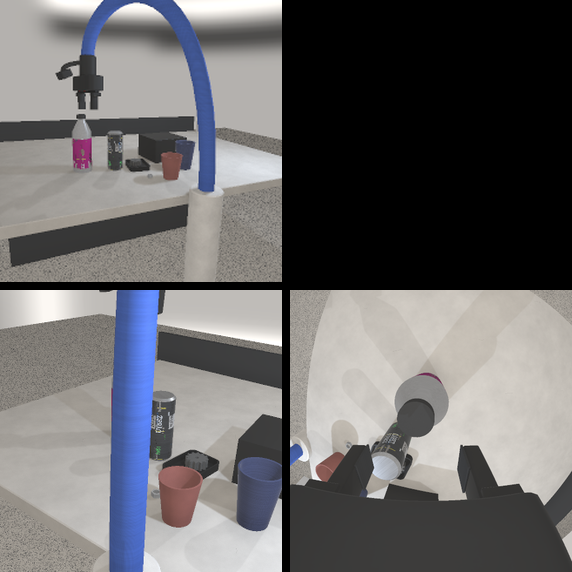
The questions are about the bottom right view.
The remaining forward travel before the fingers are even with the can is 0.081 meters.
Seen from the wrist camera, the bottle is offset from the fingertips by 0.003 meters to the right.
Getting the TCP in line with the cup @ (330, 464) takes 0.219 meters to the left and 0.142 meters down.
Along the tool axis, the cup @ (330, 464) sits beyond the tool tip by 0.147 meters.
